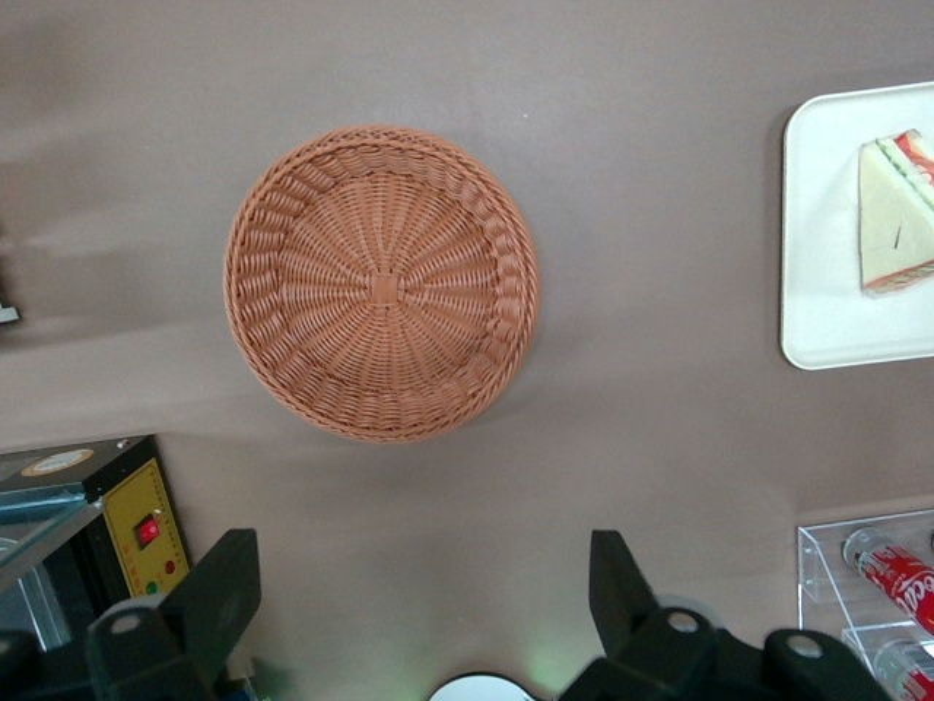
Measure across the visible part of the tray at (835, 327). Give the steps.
Actual size ≈ 26.6 cm
Edge pixels: (857, 92), (857, 364)
Apparent size = 364 − 92 = 272 px
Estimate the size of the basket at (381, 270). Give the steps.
Actual size ≈ 29.0 cm
Edge pixels: (381, 126), (381, 441)
Apparent size = 441 − 126 = 315 px
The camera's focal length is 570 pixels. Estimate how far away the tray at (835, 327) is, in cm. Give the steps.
Depth = focal length × actual size ÷ apparent size = 570 × 26.6 ÷ 272 = 55.7 cm
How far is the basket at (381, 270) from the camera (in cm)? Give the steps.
Depth = focal length × actual size ÷ apparent size = 570 × 29.0 ÷ 315 = 52.5 cm
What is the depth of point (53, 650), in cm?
10.4
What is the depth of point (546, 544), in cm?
64.7
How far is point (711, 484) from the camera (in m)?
0.63
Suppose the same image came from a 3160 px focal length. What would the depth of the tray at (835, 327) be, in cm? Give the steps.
Depth = focal length × actual size ÷ apparent size = 3160 × 26.6 ÷ 272 = 309.0 cm
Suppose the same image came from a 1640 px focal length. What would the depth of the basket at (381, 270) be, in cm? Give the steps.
Depth = focal length × actual size ÷ apparent size = 1640 × 29.0 ÷ 315 = 151.0 cm
